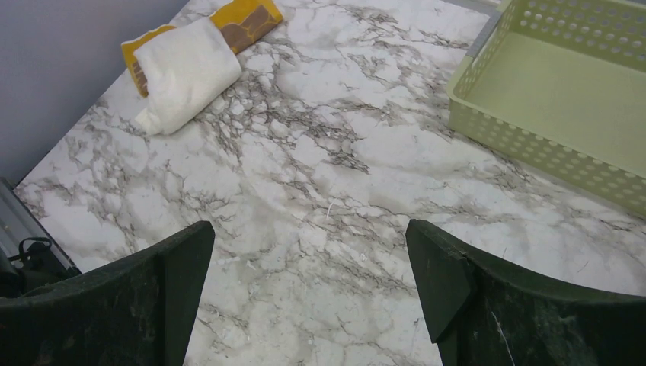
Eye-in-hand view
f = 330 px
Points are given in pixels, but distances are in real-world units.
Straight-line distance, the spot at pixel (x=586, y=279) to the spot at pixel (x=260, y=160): 44.5 centimeters.
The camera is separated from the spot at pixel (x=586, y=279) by 36.5 centimeters.
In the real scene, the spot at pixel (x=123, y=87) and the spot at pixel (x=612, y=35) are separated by 80.3 centimeters, point to point.
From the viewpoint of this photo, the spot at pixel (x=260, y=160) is 51.6 centimeters away.
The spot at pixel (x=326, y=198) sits 46.9 centimeters from the camera.
